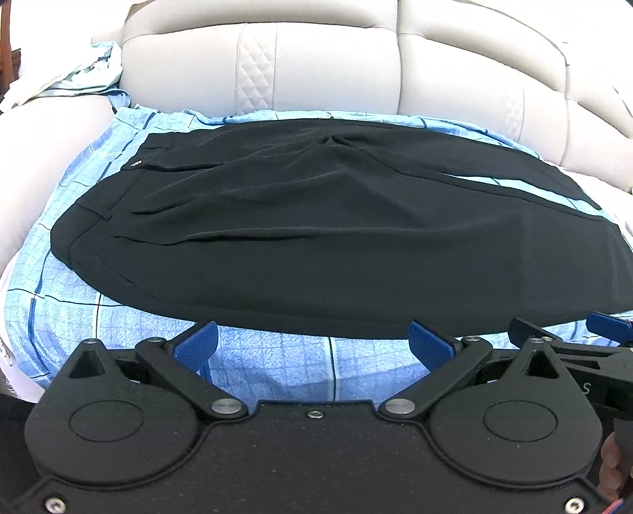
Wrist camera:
camera to the sofa @ [336, 67] distance pls
[centimetres] Digits only. 55.6
So how far away from us is pixel [323, 282] in this picture, in centimetres? Digits only. 25.0
Can you tell how far the blue checked sheet @ [119, 324] is from the camera, in centimetres? Digits only. 21.1
Is it pixel [222, 14] or pixel [552, 358] that's closer to the camera? pixel [552, 358]
How far into the scene is pixel [317, 341], counting from the camera, in centimetres? Digits only. 22.4
